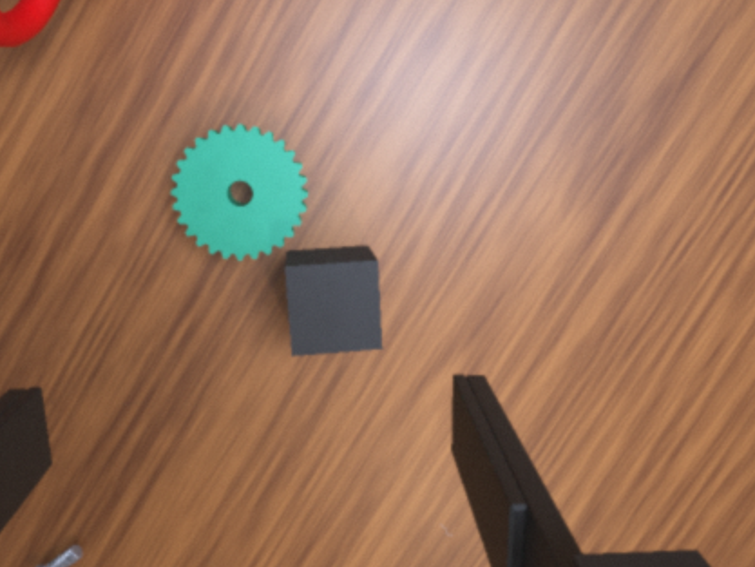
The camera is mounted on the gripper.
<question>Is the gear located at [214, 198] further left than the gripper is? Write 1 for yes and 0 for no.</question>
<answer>1</answer>
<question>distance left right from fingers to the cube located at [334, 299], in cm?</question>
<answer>1.7 right</answer>
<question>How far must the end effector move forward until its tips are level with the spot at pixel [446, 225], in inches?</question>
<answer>5.3</answer>
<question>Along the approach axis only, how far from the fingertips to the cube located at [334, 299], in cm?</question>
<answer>9.9</answer>
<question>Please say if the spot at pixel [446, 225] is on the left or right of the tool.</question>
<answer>right</answer>
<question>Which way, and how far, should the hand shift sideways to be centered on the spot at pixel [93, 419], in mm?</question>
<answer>80 left</answer>
